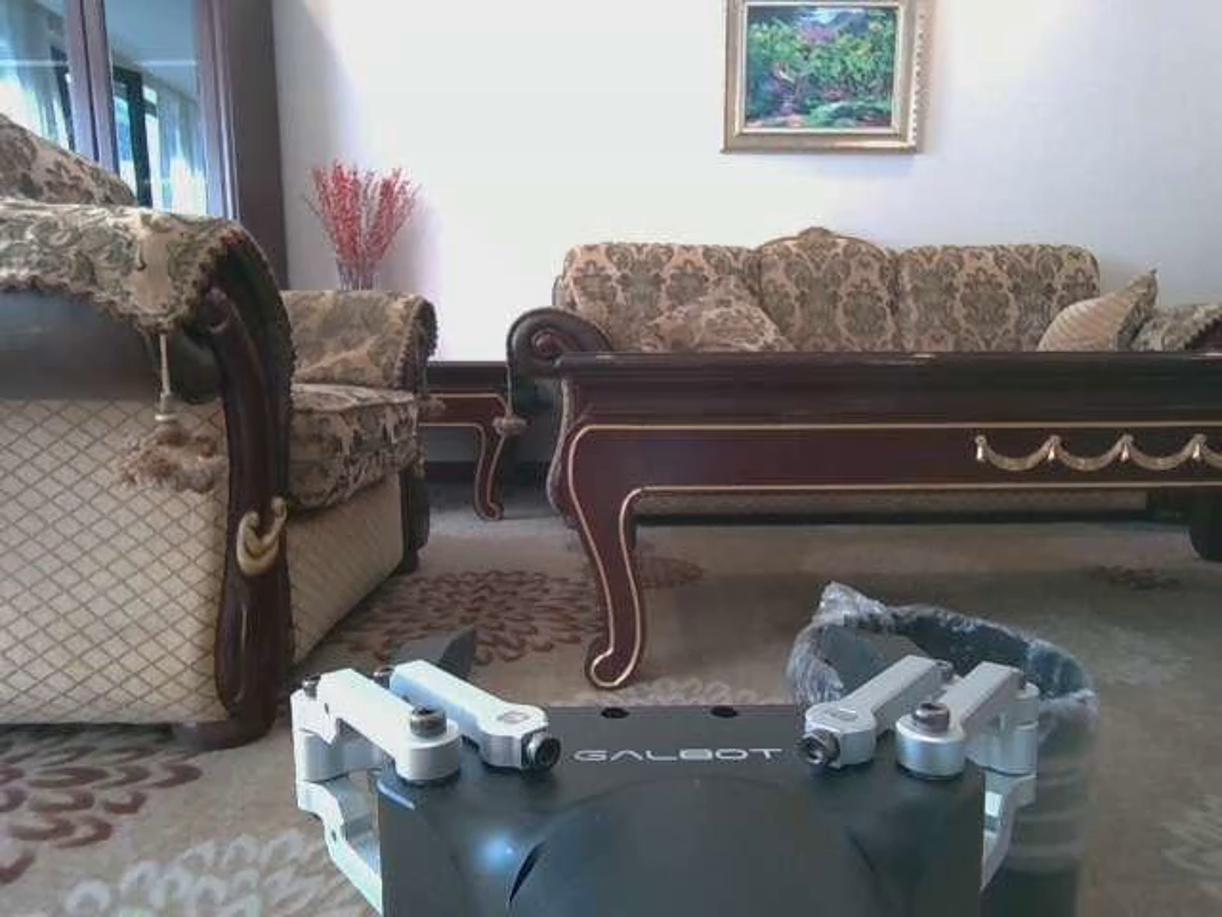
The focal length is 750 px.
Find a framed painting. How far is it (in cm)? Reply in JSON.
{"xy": [825, 75], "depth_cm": 299.2}
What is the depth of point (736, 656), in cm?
128.6
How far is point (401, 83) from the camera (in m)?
2.99
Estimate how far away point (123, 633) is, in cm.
90.5
